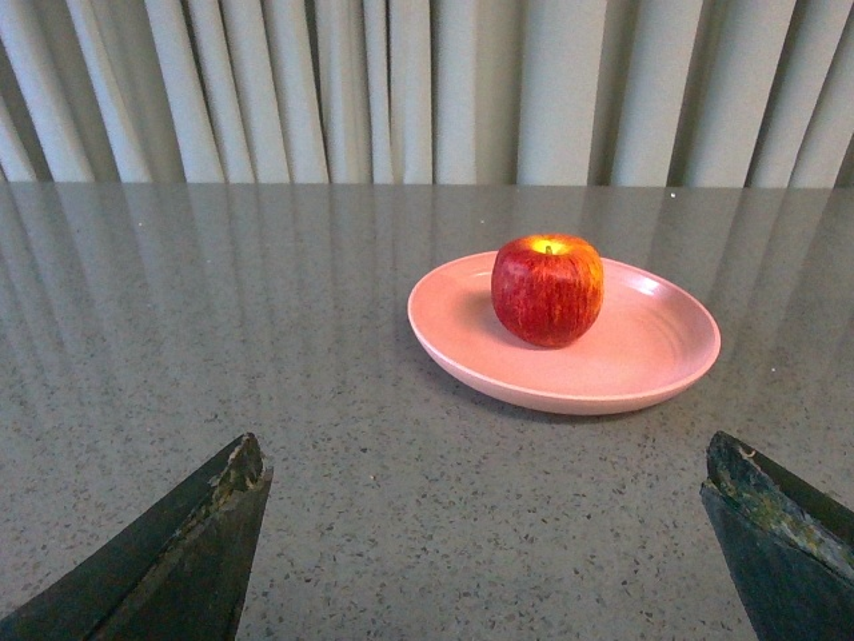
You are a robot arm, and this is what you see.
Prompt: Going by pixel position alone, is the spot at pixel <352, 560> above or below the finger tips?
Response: below

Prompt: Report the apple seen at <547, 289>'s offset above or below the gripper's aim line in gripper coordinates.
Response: 0.066 m down

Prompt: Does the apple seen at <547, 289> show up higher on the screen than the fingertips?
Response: yes

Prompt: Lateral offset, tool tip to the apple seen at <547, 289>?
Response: 0.062 m to the right

